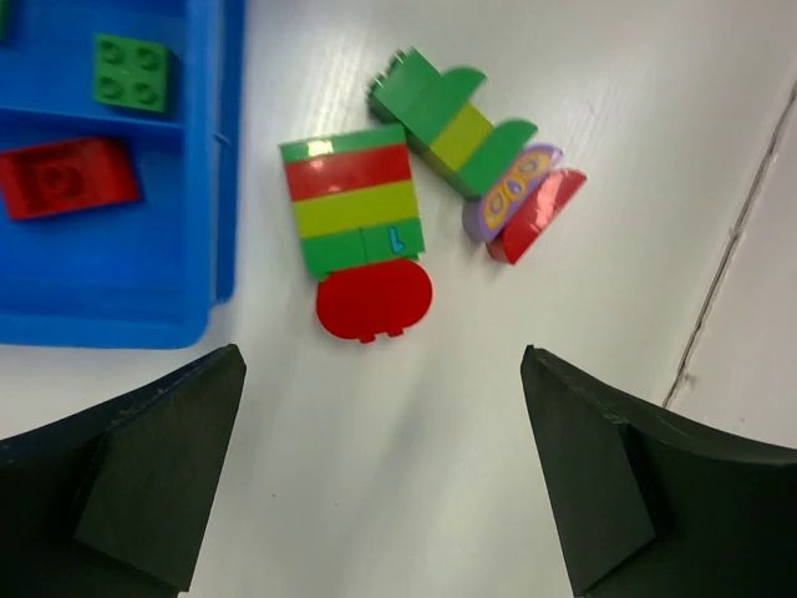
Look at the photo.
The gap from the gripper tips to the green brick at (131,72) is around 7.8in.
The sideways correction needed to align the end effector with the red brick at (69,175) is 6.0in to the left.
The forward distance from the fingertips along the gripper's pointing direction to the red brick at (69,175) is 4.5in.
